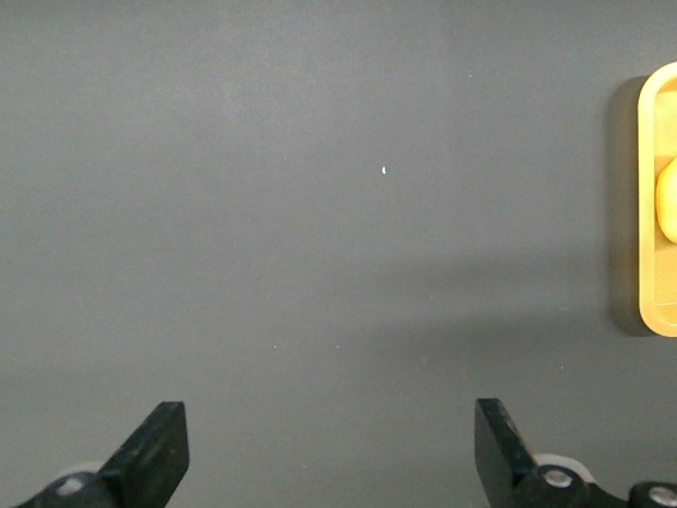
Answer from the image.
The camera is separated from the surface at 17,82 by 19.6 inches.
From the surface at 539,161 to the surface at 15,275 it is 21.9 inches.
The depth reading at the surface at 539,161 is 18.8 inches.
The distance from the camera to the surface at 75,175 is 20.1 inches.
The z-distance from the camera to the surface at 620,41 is 17.7 inches.
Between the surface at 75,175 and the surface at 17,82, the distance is 4.1 inches.
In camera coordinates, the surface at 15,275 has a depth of 21.2 inches.
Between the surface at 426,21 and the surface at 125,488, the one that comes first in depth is the surface at 125,488.
